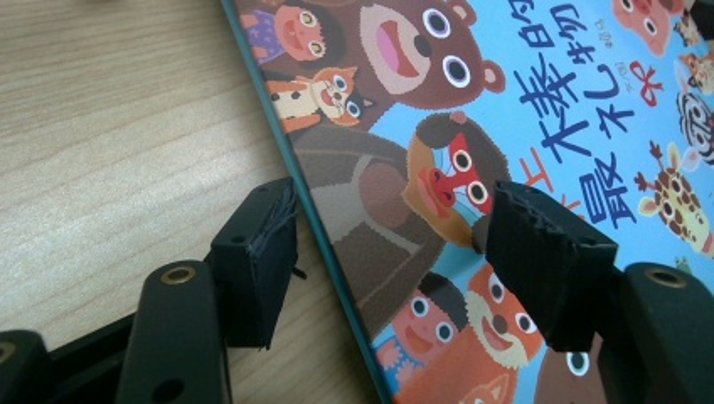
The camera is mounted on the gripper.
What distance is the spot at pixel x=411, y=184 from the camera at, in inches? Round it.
4 in.
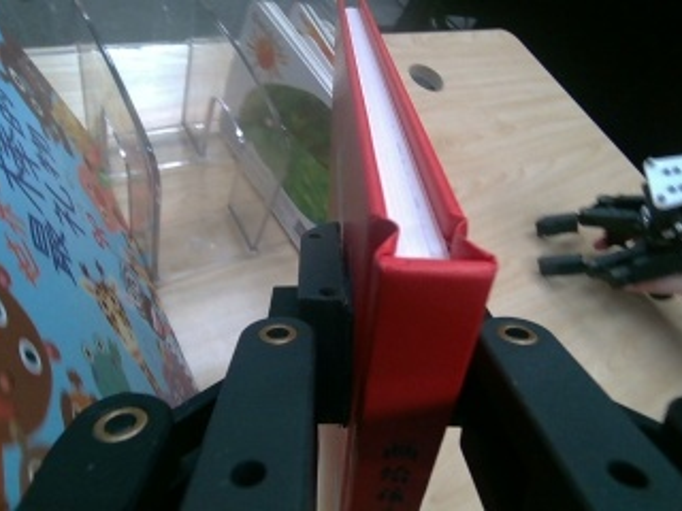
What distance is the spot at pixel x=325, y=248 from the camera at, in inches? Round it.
4 in.
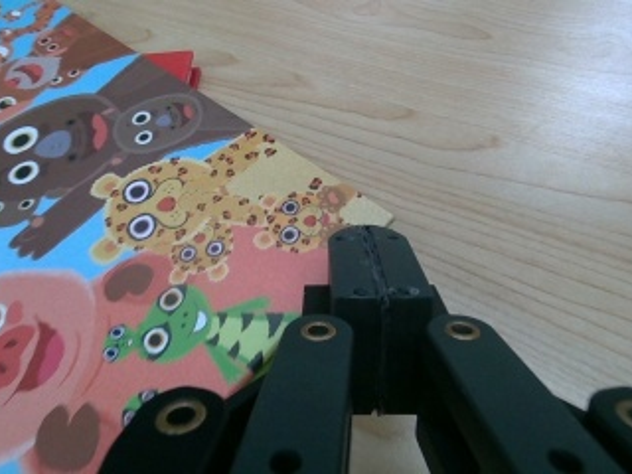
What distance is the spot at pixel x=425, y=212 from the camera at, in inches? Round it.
6 in.
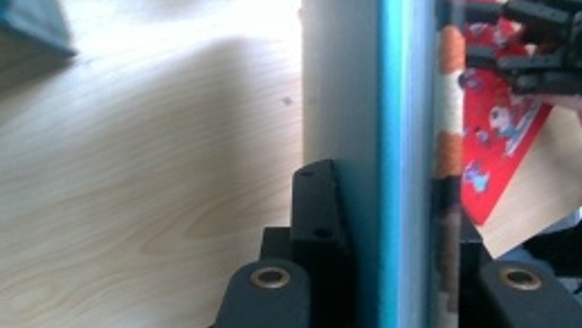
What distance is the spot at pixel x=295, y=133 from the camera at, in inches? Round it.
14 in.
